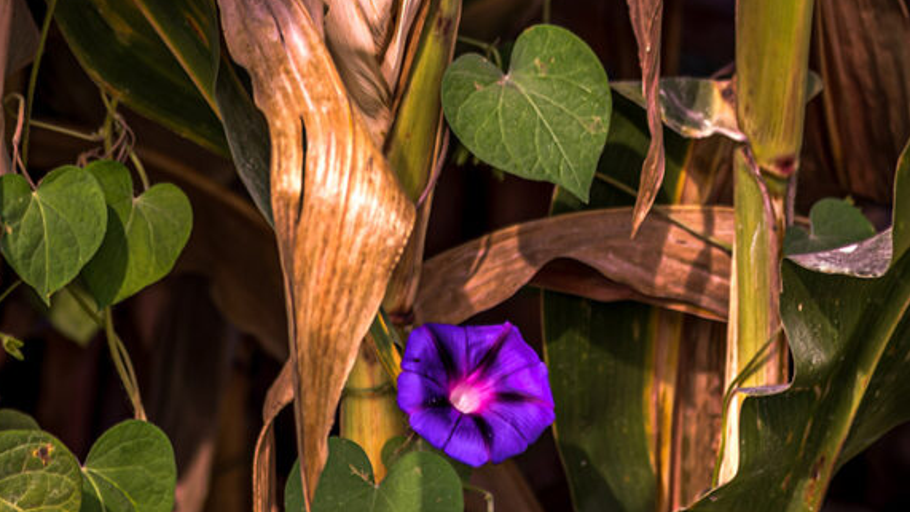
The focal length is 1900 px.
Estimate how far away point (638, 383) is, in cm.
76.1
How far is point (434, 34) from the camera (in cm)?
65.6
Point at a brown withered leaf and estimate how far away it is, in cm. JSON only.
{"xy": [311, 184], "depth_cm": 61.1}
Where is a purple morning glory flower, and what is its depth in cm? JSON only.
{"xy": [475, 391], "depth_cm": 66.1}
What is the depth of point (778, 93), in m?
0.69
